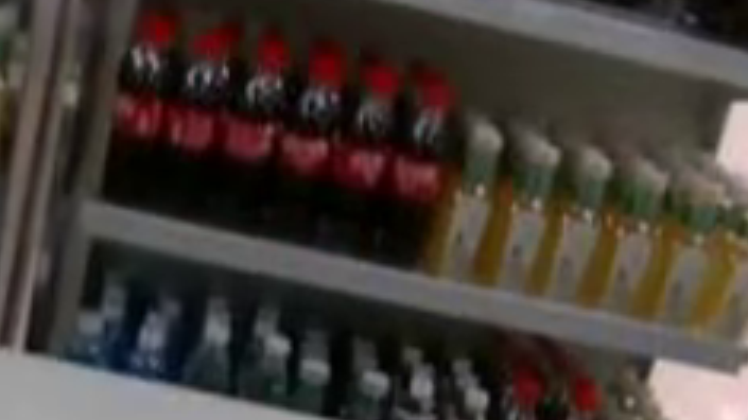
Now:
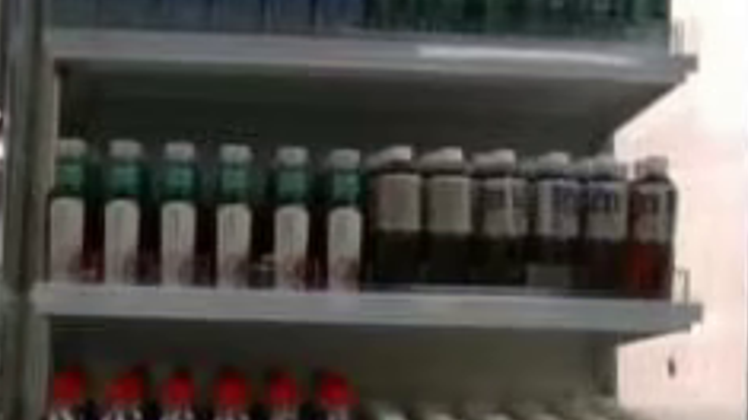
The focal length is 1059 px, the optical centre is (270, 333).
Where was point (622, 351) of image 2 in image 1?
[738, 108]
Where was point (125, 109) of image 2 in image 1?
out of view
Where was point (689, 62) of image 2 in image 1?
out of view
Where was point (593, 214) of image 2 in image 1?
out of view
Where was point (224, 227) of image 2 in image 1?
out of view
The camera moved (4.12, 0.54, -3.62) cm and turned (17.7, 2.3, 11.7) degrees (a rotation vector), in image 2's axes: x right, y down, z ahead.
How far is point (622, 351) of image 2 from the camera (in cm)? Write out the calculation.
Match in image 1: (738, 108)
Lens distortion: small
Corrected for the turn = (738, 108) rotated by (-17.7, -2.3, -11.7) degrees = (655, 356)
Parallax in x = 655 - 622 = 33 px
Pixels from centre = 655 - 270 = 385 px
Depth = (focal length · move right - pixels from centre · move ahead) / parallax = (1059 · 4.12 - 385 · (-3.62)) / 33 = (4363.08 - (-1393.7)) / 33 = 5756.78 / 33 = 174.4 cm
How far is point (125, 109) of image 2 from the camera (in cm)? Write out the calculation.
Match in image 1: out of view, so can't triangulate
Depth ≈ 161.1 cm
